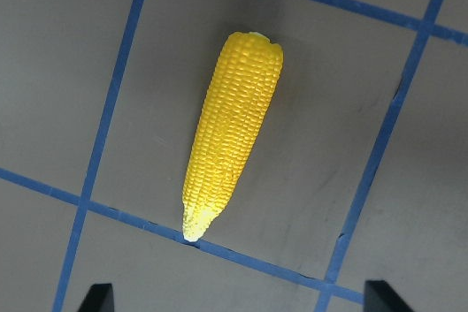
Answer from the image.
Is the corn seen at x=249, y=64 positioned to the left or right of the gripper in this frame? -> Right.
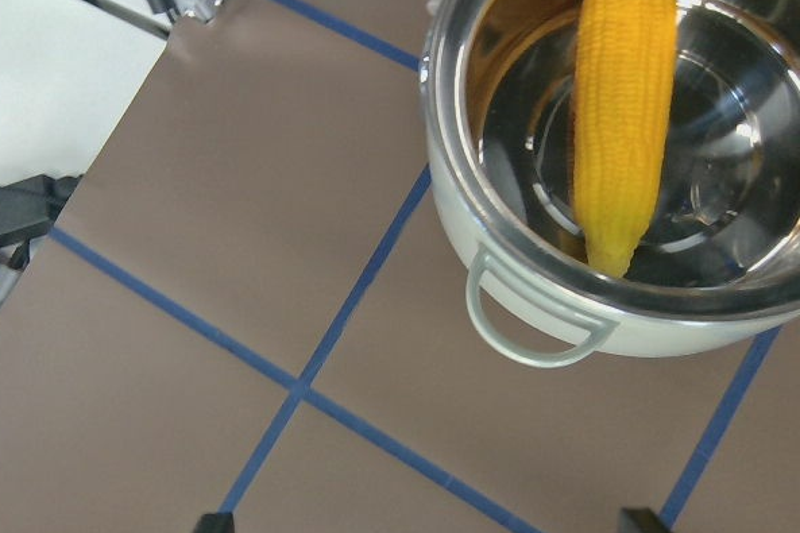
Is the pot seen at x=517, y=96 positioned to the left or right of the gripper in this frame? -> Right.
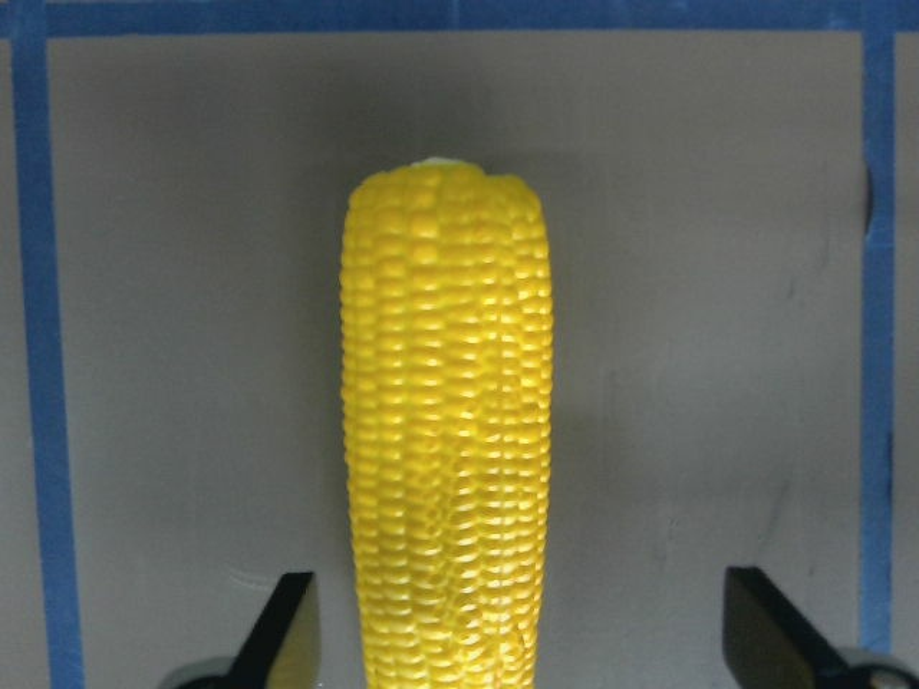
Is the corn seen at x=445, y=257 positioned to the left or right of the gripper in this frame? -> Left.
